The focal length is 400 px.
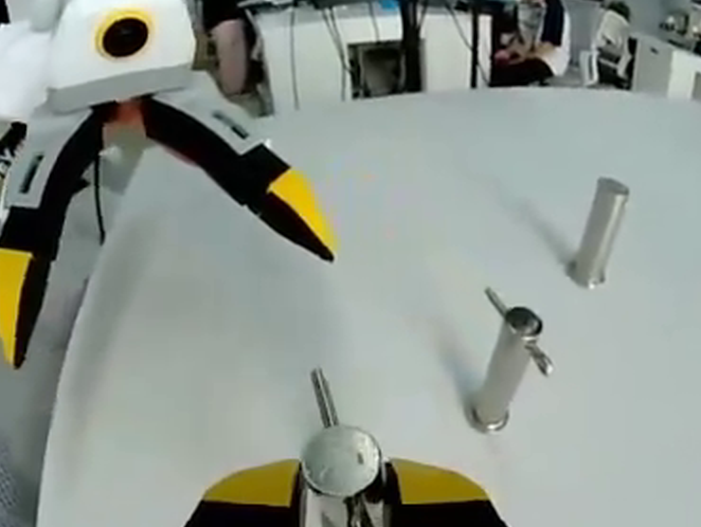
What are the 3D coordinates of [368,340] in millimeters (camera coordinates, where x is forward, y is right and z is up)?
(199, 9, -38)

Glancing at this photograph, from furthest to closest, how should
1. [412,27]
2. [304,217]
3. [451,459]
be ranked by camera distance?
[412,27] > [304,217] > [451,459]

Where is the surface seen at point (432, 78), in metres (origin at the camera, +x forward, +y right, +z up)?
(1.943, 0.446, 0.983)

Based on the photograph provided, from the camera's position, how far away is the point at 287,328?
8.19 inches

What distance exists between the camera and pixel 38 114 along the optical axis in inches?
6.02

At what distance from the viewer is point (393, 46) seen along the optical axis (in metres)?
2.363

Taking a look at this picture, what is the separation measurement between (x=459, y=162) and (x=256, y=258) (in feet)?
0.674

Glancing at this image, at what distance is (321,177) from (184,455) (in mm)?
252

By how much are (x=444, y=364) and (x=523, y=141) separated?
303 millimetres

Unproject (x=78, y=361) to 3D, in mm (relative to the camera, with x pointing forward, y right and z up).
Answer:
(196, -163, -57)

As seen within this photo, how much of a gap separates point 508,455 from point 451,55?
82.41 inches

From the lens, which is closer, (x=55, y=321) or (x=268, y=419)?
(x=268, y=419)

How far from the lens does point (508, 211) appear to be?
0.281 m

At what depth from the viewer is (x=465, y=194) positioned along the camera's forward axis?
0.997ft

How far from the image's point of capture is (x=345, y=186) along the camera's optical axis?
32.4cm

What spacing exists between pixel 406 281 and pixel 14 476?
26.5cm

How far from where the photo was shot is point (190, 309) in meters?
0.225

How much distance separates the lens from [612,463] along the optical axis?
13.0cm

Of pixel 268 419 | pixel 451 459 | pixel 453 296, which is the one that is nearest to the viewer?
pixel 451 459

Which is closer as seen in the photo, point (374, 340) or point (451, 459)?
point (451, 459)

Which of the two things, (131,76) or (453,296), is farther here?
(453,296)

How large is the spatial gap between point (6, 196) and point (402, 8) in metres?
0.818

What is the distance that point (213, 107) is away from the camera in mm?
199
